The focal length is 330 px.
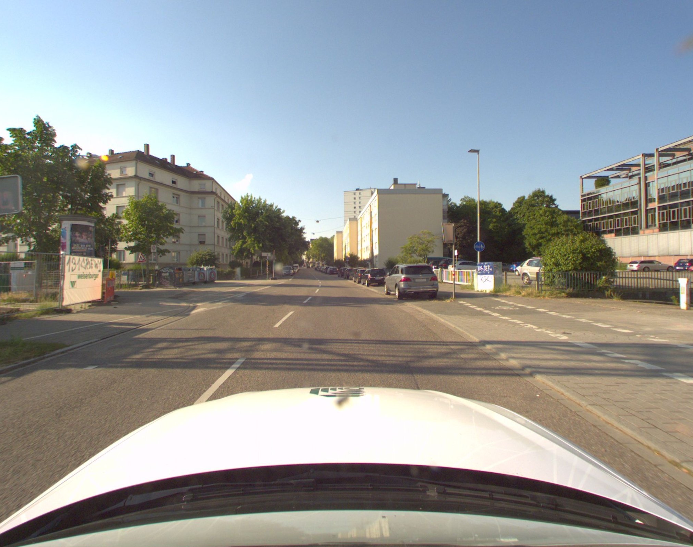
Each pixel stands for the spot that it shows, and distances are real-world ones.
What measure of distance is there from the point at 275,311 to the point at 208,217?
48272mm

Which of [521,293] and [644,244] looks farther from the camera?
[644,244]

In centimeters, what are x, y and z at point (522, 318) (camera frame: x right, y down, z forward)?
(507, 128, 994)

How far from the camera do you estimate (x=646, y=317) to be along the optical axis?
9.73 m

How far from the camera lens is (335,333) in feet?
25.3

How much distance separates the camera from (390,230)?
6301cm

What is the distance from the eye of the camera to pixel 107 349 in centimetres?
637

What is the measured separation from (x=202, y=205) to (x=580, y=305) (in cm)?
5850

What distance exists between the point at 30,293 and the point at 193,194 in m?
40.4

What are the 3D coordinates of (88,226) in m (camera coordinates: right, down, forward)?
(-13.06, -2.34, 16.18)

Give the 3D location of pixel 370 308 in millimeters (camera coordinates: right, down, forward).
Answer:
(879, 1316, 12714)

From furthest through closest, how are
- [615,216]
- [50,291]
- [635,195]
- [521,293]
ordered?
[615,216]
[635,195]
[50,291]
[521,293]

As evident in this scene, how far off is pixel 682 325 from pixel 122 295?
2574 centimetres

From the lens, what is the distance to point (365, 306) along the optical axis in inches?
529

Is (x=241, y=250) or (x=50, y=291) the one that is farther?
(x=241, y=250)

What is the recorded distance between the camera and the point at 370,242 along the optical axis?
245 ft

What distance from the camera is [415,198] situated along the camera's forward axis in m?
63.2

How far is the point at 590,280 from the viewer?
15.7 m

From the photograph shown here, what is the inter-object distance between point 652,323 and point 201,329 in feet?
37.5

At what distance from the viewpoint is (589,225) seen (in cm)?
6040

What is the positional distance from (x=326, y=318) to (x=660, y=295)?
15280 mm

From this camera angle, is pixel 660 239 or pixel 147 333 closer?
pixel 147 333

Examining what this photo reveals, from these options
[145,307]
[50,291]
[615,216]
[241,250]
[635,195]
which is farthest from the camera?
[615,216]
